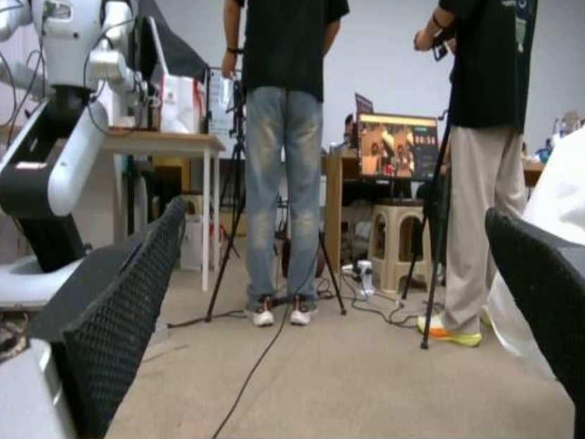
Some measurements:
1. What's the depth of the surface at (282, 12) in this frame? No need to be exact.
About 1.6 m.
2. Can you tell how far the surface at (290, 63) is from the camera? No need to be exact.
About 1.6 m.
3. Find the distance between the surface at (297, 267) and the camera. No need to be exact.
About 1.7 m.
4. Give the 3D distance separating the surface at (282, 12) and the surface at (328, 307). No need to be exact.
About 1.2 m.
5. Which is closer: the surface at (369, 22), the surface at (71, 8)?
The surface at (71, 8).
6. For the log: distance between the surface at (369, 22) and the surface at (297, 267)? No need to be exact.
About 4.0 m.
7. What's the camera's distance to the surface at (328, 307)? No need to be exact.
About 2.0 m.
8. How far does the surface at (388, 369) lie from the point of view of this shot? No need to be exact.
About 1.3 m.
